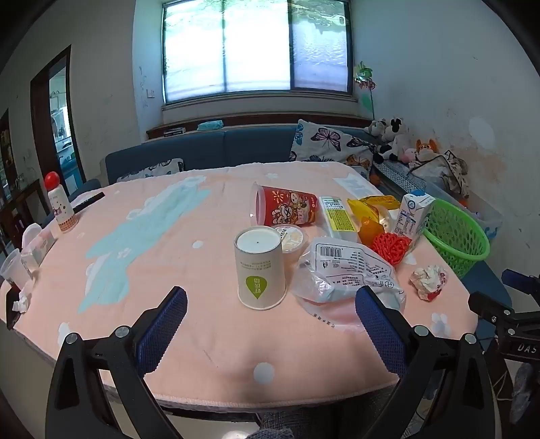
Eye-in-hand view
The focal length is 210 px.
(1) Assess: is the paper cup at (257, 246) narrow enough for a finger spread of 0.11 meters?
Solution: yep
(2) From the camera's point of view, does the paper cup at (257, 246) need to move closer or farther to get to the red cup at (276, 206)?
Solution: farther
